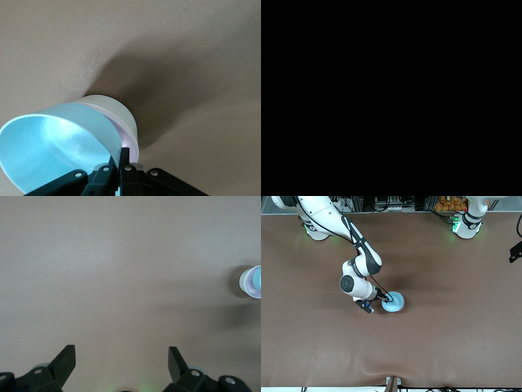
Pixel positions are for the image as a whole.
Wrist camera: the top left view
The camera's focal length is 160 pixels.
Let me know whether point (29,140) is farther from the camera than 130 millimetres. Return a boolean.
true
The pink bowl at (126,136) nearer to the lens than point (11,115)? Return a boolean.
true
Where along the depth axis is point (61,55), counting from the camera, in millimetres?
198 millimetres
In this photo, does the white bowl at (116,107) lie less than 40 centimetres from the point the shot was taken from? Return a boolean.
true
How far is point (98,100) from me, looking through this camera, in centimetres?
18.3 centimetres
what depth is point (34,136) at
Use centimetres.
16.4 centimetres
